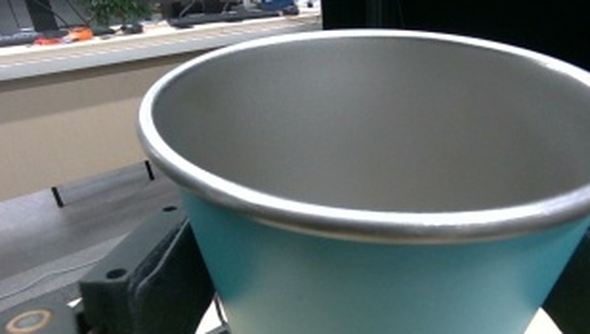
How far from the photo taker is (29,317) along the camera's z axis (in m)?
0.065

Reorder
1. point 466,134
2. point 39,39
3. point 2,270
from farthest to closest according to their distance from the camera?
point 2,270 → point 39,39 → point 466,134

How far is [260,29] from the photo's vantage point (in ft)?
5.428

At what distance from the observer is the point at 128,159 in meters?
1.570

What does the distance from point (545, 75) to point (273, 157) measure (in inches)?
2.64

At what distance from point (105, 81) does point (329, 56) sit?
148.7cm

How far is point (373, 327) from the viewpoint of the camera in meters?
0.053

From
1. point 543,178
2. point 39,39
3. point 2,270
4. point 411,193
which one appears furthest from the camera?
point 2,270

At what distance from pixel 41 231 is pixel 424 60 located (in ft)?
6.796

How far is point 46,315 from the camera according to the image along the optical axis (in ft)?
0.213

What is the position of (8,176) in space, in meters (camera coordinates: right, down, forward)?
(-0.883, 0.032, 1.379)

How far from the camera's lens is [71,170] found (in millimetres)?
1474

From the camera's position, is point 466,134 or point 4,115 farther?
point 4,115

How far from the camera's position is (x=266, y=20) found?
1.771m

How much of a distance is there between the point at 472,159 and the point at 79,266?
1.732 m

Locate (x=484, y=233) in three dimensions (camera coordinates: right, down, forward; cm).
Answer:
(2.0, 0.7, 4.2)

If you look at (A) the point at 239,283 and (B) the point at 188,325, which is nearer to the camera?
(A) the point at 239,283

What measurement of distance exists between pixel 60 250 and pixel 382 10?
1.493m

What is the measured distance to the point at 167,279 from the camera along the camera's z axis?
0.252 ft

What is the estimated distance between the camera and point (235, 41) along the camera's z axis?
1.602 meters

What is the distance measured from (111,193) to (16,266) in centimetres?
56.0

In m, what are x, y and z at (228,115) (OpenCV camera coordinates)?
(-0.015, -0.012, 0.098)
